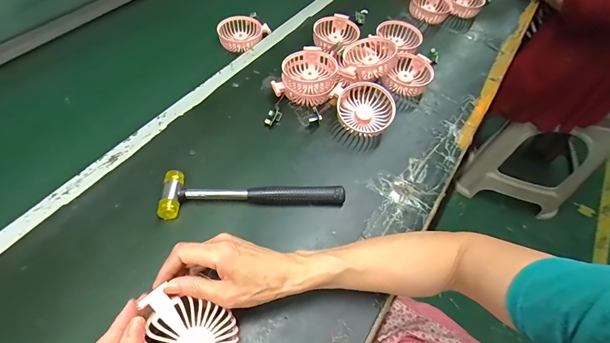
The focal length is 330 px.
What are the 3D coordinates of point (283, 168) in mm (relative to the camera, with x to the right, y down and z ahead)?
(-31, -4, 485)

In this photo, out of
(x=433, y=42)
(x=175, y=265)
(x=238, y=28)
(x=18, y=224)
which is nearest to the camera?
(x=175, y=265)

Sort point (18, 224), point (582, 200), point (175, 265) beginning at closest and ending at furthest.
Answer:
point (175, 265) < point (18, 224) < point (582, 200)

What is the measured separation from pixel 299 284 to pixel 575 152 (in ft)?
5.07

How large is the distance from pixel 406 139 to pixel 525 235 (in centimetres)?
97.6

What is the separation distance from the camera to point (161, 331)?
293mm

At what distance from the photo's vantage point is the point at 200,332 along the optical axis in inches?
11.96

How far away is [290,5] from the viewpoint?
1.15 m

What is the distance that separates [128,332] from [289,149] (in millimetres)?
310

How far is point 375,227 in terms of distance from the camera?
0.44 m

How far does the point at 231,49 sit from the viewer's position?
0.66 metres

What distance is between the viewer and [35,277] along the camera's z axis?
37.1 cm

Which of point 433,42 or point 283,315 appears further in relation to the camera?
point 433,42

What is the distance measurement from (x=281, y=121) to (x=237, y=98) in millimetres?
93

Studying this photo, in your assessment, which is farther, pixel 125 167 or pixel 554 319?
pixel 125 167

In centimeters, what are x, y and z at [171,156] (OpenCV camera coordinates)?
(-19.3, -2.1, 47.4)

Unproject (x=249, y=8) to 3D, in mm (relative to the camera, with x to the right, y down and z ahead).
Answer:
(-187, -550, 1101)

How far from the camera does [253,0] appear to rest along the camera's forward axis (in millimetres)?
1098

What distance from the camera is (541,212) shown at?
48.44 inches

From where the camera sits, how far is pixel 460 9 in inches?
29.13

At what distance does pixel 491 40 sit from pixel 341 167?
1.676 ft

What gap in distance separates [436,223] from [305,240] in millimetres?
955

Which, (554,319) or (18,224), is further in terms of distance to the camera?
(18,224)
